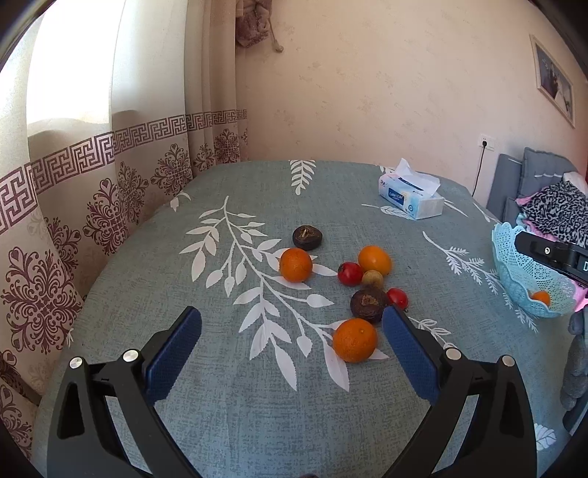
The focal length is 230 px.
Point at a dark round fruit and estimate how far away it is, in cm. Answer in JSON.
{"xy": [307, 238], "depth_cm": 30.2}
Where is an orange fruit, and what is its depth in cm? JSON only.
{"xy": [356, 336], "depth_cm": 16.7}
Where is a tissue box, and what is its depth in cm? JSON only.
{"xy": [407, 196], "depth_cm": 38.4}
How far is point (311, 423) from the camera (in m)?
0.129
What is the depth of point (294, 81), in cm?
92.1
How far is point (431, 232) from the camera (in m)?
0.346
